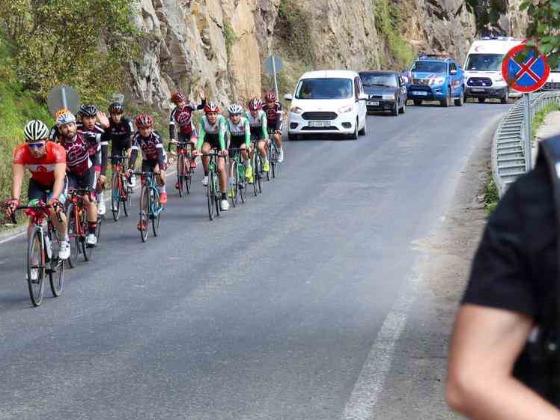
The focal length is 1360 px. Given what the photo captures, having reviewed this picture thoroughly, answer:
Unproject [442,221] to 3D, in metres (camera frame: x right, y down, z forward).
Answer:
(2.51, 0.19, 21.02)

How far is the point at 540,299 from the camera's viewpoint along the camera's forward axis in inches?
89.7

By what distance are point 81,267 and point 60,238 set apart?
180 cm

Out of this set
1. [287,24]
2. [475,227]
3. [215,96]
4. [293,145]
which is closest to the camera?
[475,227]

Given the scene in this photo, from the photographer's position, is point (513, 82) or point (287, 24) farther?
point (287, 24)

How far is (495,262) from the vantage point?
89.2 inches

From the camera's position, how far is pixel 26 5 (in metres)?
31.5

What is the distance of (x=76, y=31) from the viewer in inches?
1275

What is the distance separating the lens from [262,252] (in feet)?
58.2

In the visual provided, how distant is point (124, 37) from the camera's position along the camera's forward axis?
118 feet

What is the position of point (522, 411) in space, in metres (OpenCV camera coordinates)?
(0.40, 0.33, 2.25)

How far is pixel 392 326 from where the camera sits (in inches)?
468

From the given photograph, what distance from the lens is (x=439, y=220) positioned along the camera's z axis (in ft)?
69.7

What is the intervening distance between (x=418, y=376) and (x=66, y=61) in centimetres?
2377

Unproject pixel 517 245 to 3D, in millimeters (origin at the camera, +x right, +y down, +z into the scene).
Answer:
(393, 58, 2253)

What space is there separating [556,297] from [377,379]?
7417 millimetres

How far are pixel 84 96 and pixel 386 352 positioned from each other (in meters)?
23.6

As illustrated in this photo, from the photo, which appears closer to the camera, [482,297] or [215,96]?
[482,297]

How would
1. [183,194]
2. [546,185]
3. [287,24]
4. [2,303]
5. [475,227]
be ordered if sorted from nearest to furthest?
[546,185] < [2,303] < [475,227] < [183,194] < [287,24]

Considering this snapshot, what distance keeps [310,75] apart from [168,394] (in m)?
33.9

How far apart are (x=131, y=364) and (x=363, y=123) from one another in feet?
107

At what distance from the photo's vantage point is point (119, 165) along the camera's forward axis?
23016mm

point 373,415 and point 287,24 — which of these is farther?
point 287,24
